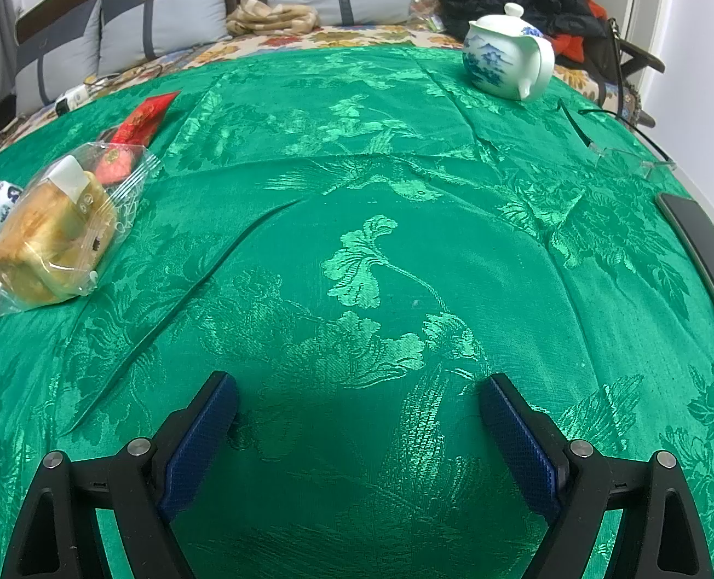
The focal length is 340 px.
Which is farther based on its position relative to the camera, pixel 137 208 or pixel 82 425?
pixel 137 208

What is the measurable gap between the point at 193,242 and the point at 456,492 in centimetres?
16.4

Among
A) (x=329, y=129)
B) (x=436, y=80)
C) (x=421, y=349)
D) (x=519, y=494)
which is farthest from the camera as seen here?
(x=436, y=80)

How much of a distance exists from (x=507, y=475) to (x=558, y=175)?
0.201 meters

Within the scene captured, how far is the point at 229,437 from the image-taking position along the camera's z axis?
10.6 centimetres

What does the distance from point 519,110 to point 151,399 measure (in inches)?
14.28

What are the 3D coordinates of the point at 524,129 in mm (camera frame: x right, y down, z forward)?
(145, -139, 245)

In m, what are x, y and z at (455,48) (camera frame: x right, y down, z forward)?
(0.260, -0.631, 0.698)

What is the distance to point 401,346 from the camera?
0.418ft

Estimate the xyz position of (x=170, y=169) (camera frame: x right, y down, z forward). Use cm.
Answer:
(-13.5, -8.6, 20.8)

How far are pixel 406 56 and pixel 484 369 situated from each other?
1.413 ft

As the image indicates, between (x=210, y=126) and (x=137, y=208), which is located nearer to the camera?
(x=137, y=208)

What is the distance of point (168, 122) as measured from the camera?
263 millimetres

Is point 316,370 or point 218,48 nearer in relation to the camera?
point 316,370

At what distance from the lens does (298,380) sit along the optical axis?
4.71 inches

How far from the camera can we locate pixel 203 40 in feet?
2.771

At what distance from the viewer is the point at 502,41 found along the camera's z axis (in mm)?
238

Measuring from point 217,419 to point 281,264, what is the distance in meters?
0.078

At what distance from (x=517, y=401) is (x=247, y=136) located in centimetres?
24.3

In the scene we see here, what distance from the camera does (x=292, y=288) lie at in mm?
144

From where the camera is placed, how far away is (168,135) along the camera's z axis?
0.803 feet

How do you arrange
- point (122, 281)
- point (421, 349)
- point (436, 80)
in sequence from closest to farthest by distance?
point (421, 349) → point (122, 281) → point (436, 80)

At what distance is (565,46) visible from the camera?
66.2 centimetres
